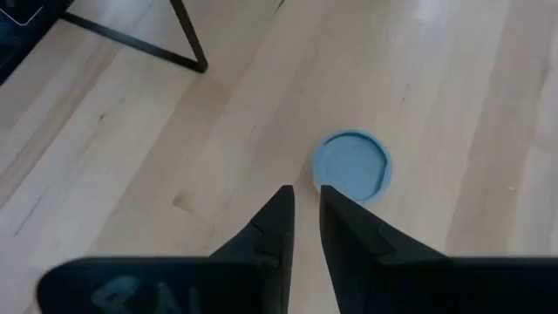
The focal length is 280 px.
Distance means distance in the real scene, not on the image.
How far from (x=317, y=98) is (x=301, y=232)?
0.13 meters

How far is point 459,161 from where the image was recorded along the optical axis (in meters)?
0.26

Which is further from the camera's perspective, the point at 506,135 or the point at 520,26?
the point at 520,26

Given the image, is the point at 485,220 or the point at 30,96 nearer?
the point at 485,220

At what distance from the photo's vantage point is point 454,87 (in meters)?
0.29

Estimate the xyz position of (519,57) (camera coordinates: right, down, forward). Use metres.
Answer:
(0.256, -0.104, 0.296)

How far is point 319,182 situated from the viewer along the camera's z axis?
0.24 m

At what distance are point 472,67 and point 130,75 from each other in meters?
0.36

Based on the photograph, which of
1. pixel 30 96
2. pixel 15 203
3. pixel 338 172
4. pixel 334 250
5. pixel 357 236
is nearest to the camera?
pixel 357 236

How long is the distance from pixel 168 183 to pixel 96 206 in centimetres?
6.9

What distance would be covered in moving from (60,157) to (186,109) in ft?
0.43

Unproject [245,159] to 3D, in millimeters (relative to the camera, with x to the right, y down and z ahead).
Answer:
(-31, 4, 269)

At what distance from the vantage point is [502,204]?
0.25 metres

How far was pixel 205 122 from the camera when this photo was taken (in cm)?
28.1

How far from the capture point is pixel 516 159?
26.2cm

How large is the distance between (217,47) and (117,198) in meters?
0.18

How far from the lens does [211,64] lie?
0.993ft

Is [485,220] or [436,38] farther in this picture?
[436,38]

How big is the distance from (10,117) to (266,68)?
270 mm

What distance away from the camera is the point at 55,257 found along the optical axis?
245 mm

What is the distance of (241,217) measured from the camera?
0.825 feet

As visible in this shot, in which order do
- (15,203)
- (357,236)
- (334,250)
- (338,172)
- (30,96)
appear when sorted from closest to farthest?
(357,236) < (334,250) < (338,172) < (15,203) < (30,96)

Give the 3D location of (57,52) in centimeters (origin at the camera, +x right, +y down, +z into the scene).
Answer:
(-24.7, -11.5, 31.2)
